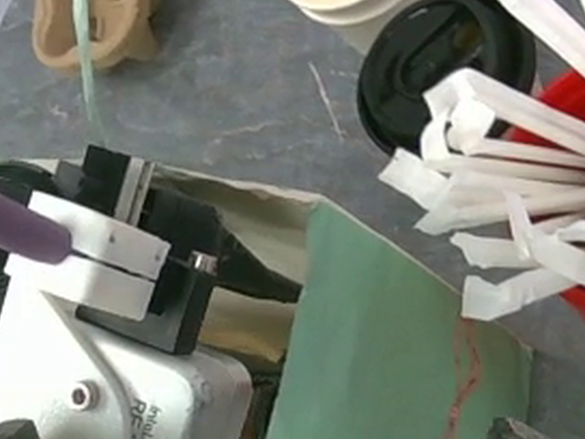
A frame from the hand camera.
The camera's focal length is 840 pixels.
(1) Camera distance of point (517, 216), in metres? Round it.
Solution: about 0.26 m
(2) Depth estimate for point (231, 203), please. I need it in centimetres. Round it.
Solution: about 27 cm
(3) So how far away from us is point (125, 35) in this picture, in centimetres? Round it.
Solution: about 63 cm
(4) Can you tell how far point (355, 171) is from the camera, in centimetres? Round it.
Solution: about 56 cm
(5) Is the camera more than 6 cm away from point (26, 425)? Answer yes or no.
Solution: yes
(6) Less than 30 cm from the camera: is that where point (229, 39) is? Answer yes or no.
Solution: no
